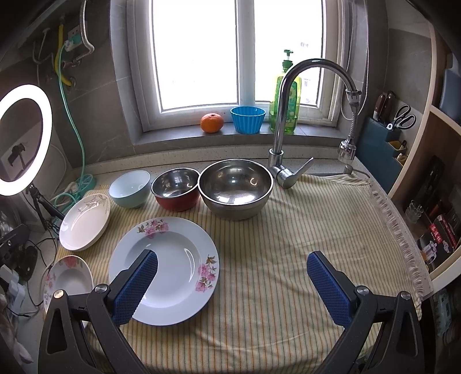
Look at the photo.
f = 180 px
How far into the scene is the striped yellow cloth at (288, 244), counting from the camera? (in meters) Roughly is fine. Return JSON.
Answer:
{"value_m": 0.32}
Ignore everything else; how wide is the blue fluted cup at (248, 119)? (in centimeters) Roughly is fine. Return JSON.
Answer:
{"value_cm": 9}
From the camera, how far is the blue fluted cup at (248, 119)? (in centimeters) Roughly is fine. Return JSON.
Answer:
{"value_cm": 49}
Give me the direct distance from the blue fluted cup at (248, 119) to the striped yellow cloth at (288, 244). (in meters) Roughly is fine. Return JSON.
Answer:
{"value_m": 0.37}
